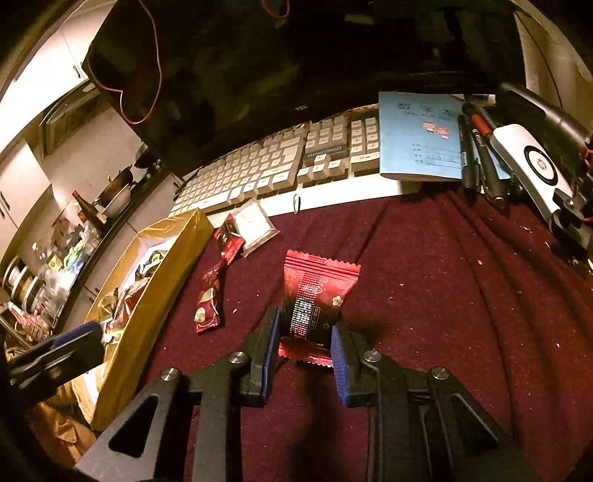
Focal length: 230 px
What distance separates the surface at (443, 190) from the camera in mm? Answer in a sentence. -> The estimated depth of the surface at (443, 190) from the camera is 163 millimetres.
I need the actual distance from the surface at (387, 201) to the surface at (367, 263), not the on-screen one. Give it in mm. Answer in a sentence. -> The actual distance between the surface at (387, 201) and the surface at (367, 263) is close to 71 millimetres.
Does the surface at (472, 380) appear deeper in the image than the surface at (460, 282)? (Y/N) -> N.
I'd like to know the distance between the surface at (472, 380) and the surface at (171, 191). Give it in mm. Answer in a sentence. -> The surface at (472, 380) and the surface at (171, 191) sit about 1361 millimetres from each other.
